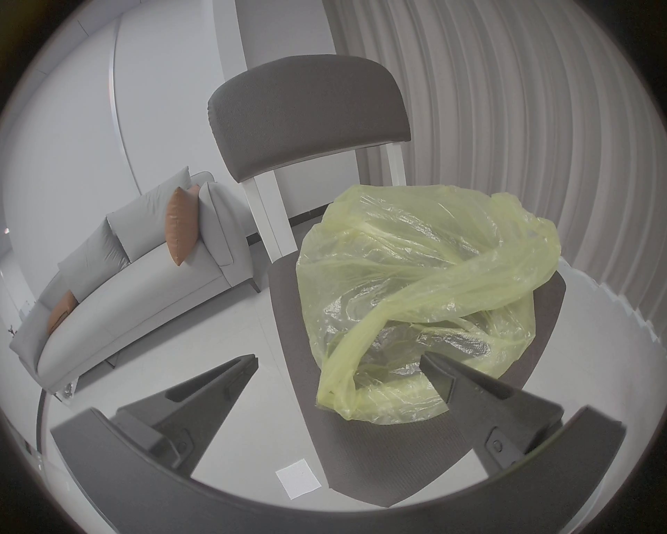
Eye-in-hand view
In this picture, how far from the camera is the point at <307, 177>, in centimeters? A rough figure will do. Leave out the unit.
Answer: 163
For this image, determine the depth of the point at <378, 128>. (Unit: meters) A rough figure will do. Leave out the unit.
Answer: 0.31
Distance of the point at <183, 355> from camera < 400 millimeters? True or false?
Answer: False
